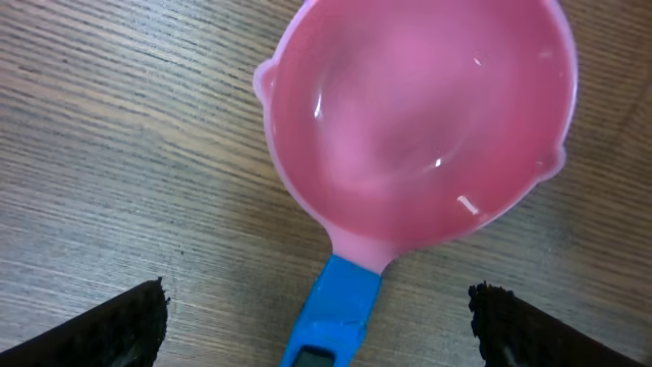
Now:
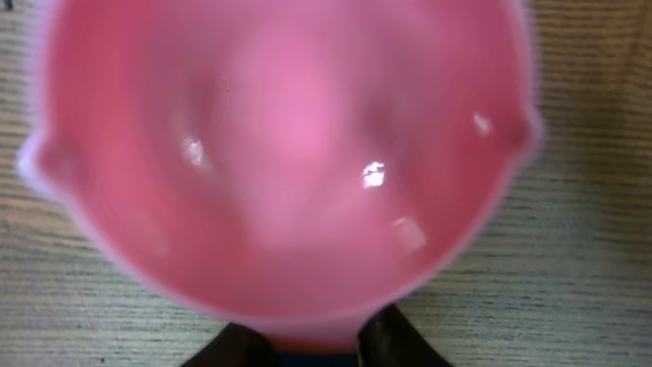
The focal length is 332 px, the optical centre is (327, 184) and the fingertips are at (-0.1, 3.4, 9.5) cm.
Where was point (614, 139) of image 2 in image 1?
[605, 171]
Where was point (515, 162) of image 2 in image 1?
[541, 178]
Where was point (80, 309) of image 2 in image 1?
[177, 208]
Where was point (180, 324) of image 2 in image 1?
[251, 238]
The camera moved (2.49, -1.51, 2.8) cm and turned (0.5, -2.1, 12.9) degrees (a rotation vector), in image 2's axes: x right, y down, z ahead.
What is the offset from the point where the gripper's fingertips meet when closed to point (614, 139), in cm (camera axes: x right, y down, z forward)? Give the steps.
Match in image 1: (605, 171)
Lens distortion: small
Without the rotation = (605, 171) rotated by (-0.5, 2.1, -12.9) degrees = (616, 108)
Shift in y = 108 - 139 = -31 px
Pixels from centre = 108 - 184 = -76 px
Depth = (focal length × move down - pixels from centre × move ahead) / shift = (332 × (-1.51) - (-76) × 2.8) / (-31) = (-501.32 - (-212.8)) / (-31) = -288.52 / (-31) = 9.3 cm
Right of the camera ≈ 8.2 cm
Down from the camera ≈ -1.3 cm
From the fingertips = (right, down, depth) - fingertips = (8.2, -1.3, 9.3) - (-0.1, 3.4, 9.5) = (8.3, -4.7, -0.2) cm
Between the fingers? no
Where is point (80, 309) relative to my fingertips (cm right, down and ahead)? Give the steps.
Match in image 1: (177, 208)
Lens distortion: small
Without the rotation = (177, 208) rotated by (-0.5, 2.1, -12.9) degrees = (200, 242)
Shift in x = 200 - 80 = 120 px
Pixels from centre = 200 - 327 = -127 px
Depth = (focal length × move right - pixels from centre × move ahead) / shift = (332 × 2.49 - (-127) × 2.8) / 120 = (826.68 - (-355.6)) / 120 = 1182.28 / 120 = 9.9 cm
Right of the camera = (x - centre x) × depth / focal length = (80 - 327) × 9.9 / 332 = -7.4 cm
Down from the camera = (y - centre y) × depth / focal length = (309 - 184) × 9.9 / 332 = 3.7 cm
From the fingertips = (right, down, depth) - fingertips = (-7.4, 3.7, 9.9) - (-0.1, 3.4, 9.5) = (-7.3, 0.3, 0.4) cm
Between the fingers? no
